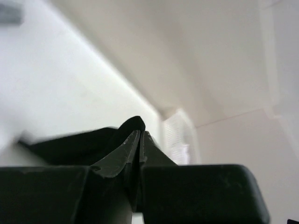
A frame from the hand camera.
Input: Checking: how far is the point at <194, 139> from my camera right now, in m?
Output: about 1.078 m
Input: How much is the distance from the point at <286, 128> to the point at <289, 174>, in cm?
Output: about 21.1 cm
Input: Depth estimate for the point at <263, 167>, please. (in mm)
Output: about 829 mm
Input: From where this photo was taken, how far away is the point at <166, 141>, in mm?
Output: about 923 mm
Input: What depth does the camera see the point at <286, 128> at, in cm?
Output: about 84.6 cm
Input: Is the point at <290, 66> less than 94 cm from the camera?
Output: yes
